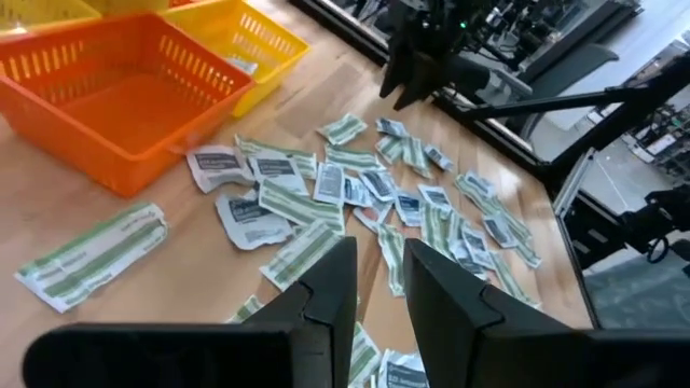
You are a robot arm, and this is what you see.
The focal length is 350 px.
The gripper's remaining advance to be level with the orange basket at pixel (119, 93) is 22.3 centimeters.
Relative to my fingers, the orange basket at pixel (119, 93) is on my left.
Aiming the end effector at the orange basket at pixel (119, 93) requires, in the camera image, a move up.
